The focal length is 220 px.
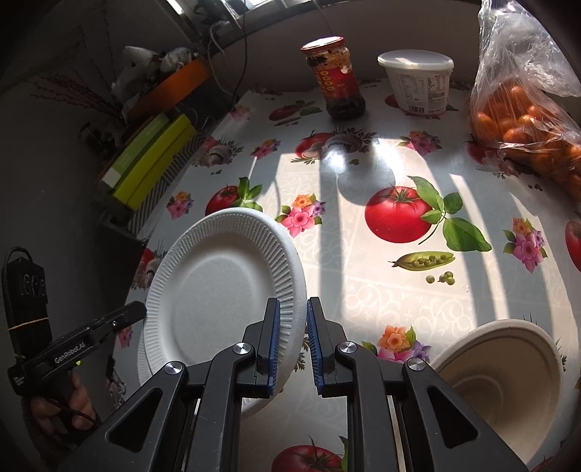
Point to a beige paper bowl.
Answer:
[500,378]

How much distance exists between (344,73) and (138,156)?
49.5 centimetres

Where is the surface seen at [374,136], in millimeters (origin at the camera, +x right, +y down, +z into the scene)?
(115, -151, 264)

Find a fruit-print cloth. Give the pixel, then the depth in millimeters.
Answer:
(399, 290), 163 millimeters

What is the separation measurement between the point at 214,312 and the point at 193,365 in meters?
0.094

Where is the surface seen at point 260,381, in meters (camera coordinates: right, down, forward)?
(-0.010, 0.046, 0.067)

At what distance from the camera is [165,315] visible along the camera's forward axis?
184 mm

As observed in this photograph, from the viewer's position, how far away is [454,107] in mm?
234

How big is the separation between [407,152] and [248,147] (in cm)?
28.0

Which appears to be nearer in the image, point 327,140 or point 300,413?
point 300,413

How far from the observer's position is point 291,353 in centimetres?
11.3

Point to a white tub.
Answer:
[417,82]

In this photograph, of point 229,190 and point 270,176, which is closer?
point 270,176

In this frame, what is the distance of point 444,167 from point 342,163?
0.414 ft

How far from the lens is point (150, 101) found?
41.4 centimetres

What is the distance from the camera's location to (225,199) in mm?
326

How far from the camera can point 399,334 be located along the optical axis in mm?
146

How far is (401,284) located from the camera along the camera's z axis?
0.164 meters

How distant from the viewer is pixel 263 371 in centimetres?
7.1

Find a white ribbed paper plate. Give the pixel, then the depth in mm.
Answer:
(217,290), 171 mm

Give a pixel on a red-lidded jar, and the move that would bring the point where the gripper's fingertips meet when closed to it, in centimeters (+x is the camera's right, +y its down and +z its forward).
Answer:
(335, 80), offset (6.4, -27.6, 12.1)

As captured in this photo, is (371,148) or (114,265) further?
(114,265)
